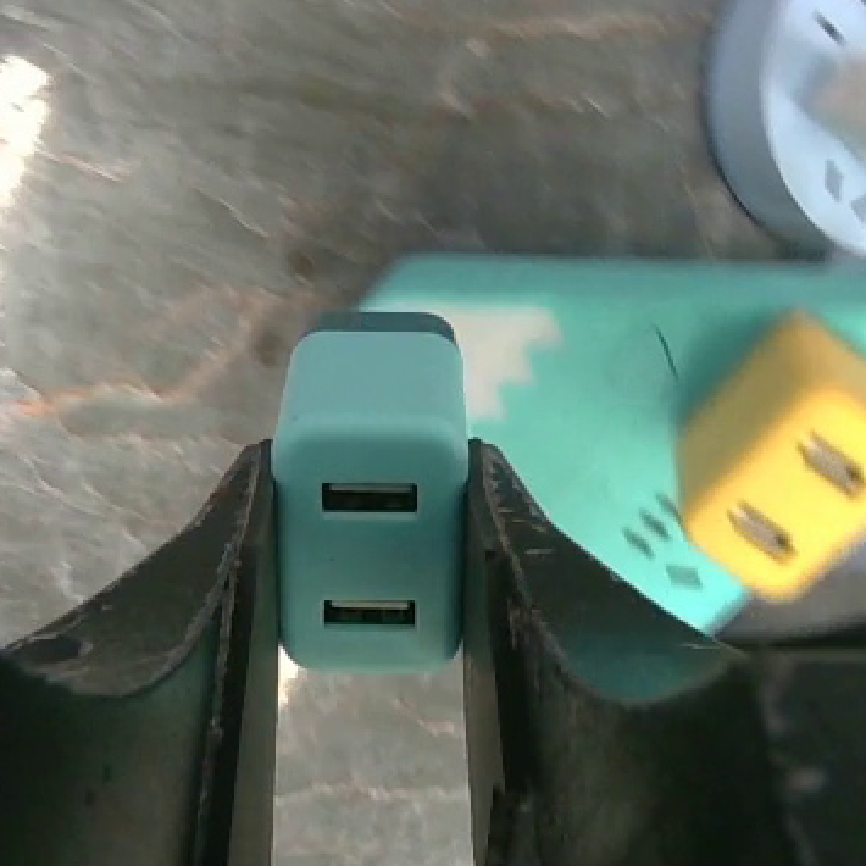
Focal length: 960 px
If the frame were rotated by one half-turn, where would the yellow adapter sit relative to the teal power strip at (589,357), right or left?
Left.
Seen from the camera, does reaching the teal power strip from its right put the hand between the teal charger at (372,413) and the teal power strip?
No.
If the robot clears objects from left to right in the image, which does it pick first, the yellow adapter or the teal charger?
The teal charger.
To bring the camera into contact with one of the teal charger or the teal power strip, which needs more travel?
The teal power strip.
